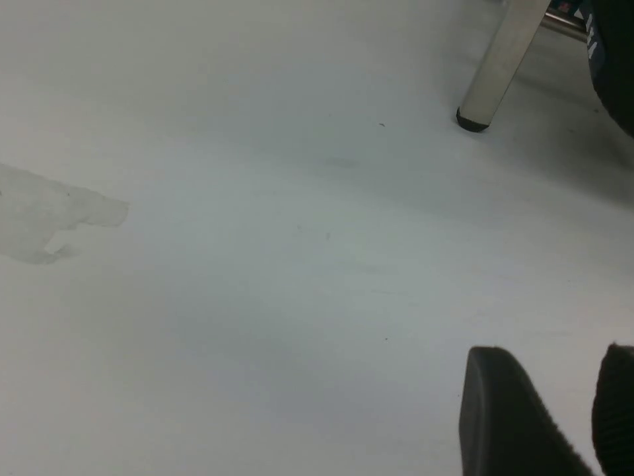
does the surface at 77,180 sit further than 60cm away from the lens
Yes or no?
No.
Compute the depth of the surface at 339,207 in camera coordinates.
Approximately 31.0cm.
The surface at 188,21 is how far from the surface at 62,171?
Approximately 16.4cm.
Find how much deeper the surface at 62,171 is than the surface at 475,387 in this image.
Approximately 18.0cm.
